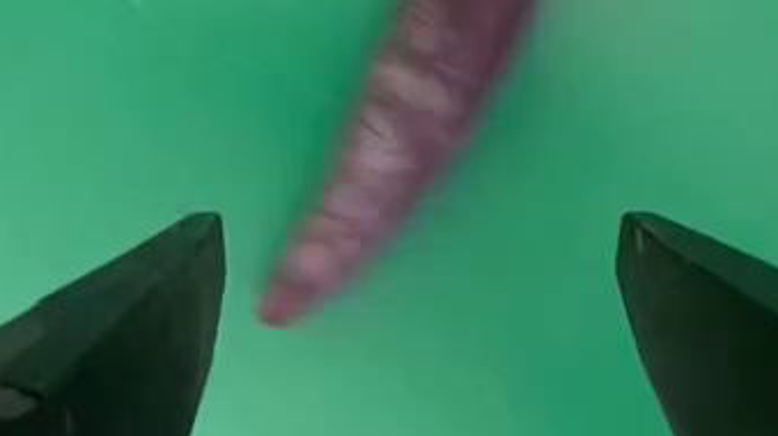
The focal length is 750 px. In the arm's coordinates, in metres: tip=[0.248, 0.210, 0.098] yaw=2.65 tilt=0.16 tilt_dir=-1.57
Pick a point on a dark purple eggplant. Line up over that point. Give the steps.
Dark purple eggplant: pixel (455, 28)
Spot straight below the gripper: (426, 124)
Offset right in the image ~ 0.007 m
Offset up in the image ~ 0.024 m
Image right, in the arm's axes = (cos(yaw), sin(yaw)) = (cos(2.65), sin(2.65)) = (-0.882, 0.472)
Image up, in the arm's axes = (-sin(yaw), cos(yaw)) = (-0.472, -0.882)
Move = offset right * image right + offset up * image up = 0.007 * (-0.882, 0.472) + 0.024 * (-0.472, -0.882) = (-0.018, -0.018) m
Goal = tip + move = (0.248, 0.210) + (-0.018, -0.018) = (0.230, 0.192) m
Length of the move = sqrt((-0.018)**2 + (-0.018)**2) = 0.025 m
Lined up already (within 0.02 m)? 0.025 >= 0.02, so no
